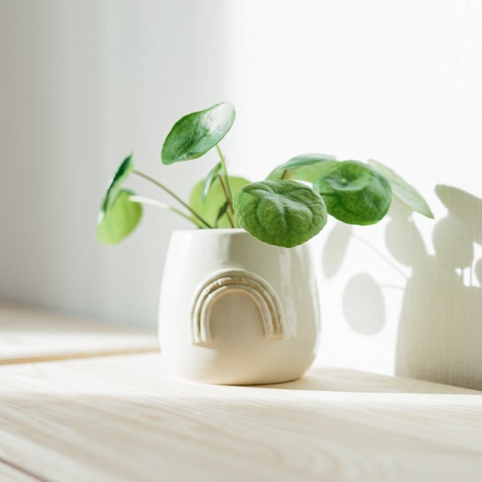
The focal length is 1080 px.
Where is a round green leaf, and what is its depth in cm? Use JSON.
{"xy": [280, 212], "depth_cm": 63.9}
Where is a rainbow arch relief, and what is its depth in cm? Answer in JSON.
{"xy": [231, 285], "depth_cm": 71.7}
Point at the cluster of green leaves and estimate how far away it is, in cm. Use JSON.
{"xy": [261, 199], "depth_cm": 64.6}
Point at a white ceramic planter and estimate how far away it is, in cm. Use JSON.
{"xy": [237, 308], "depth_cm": 71.8}
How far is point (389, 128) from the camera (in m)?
0.79
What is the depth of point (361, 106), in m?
0.81
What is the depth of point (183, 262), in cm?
74.3
